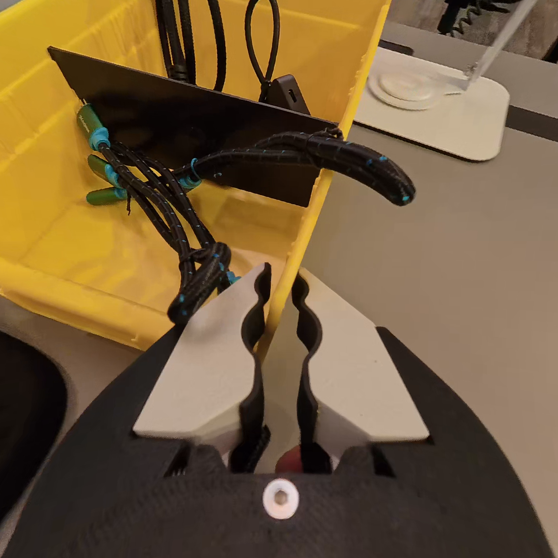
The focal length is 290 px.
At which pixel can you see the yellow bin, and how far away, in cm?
(24, 213), 21.1 cm

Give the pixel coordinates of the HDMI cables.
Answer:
(165, 197)

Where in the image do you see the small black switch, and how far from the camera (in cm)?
(290, 93), 22.8 cm

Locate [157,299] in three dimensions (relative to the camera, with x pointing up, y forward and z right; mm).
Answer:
(-15, 206, -85)

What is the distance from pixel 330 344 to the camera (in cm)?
8.6

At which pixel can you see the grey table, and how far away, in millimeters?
(460,288), 225 millimeters

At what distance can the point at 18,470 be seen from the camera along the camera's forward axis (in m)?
0.145

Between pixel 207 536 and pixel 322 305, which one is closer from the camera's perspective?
pixel 207 536

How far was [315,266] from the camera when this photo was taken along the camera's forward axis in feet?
0.754

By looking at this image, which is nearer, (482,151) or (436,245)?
(436,245)

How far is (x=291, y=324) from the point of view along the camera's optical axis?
204mm

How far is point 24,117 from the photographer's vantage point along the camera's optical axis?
7.88 inches

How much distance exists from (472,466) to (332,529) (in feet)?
0.106

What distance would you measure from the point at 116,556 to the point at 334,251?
0.218 metres

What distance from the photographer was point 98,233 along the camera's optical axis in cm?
23.1

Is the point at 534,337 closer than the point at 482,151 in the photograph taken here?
Yes

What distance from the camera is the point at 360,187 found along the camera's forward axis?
27.6 cm

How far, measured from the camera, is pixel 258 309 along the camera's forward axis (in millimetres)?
103

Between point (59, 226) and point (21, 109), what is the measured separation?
0.253 ft

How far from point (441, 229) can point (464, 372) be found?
0.403ft

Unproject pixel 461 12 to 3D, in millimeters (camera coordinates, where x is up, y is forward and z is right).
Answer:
(1984, 2338, 1372)
